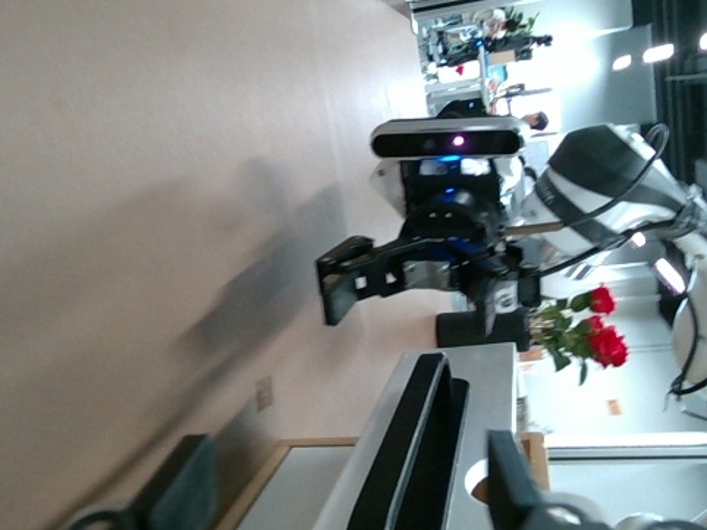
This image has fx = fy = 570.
- From where this photo was taken, how far away is the surface at (242, 226)?
- around 441 mm
- Can you tell me which is farther away, the surface at (151, 395) or the handle near (405, 480)?
- the surface at (151, 395)
- How far is the surface at (295, 442) from where the picture was taken?
- around 463 mm
